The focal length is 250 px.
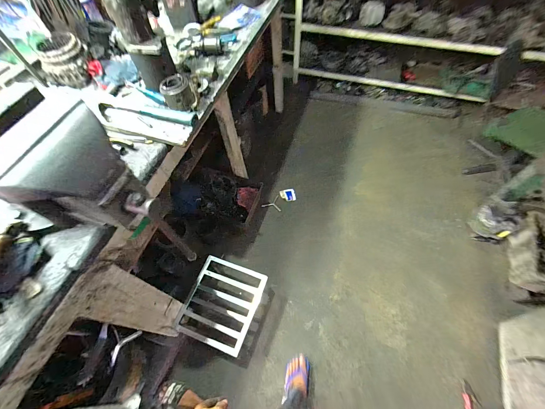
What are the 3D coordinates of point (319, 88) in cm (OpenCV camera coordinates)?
(42.4, -104.6, 230.2)

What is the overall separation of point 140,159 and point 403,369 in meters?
1.395

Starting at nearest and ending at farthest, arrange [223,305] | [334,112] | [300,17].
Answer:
[223,305]
[300,17]
[334,112]

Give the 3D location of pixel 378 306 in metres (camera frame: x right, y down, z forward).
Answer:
(0.546, 0.524, 1.310)

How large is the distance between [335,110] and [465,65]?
0.968 m

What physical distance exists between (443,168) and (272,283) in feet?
4.971

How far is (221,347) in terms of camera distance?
3.467ft

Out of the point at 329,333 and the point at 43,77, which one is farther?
the point at 329,333

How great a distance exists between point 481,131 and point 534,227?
0.946 meters

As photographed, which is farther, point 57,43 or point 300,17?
point 300,17

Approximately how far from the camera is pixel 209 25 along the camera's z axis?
3.295 feet

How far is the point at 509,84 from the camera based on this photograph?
5.695ft

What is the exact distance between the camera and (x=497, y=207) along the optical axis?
55.38 inches

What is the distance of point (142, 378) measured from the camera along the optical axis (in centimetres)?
104.4

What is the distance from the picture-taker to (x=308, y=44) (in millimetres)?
2147

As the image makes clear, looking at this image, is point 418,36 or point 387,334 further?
point 418,36

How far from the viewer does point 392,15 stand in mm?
1763

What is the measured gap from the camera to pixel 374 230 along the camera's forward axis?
155.8 centimetres

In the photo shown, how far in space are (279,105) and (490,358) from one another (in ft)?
6.411

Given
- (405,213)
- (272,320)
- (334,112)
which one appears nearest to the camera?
(272,320)

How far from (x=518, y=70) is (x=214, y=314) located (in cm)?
237.3

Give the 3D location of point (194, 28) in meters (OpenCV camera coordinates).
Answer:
(-0.304, -0.688, 0.996)

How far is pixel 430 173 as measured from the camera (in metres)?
1.876
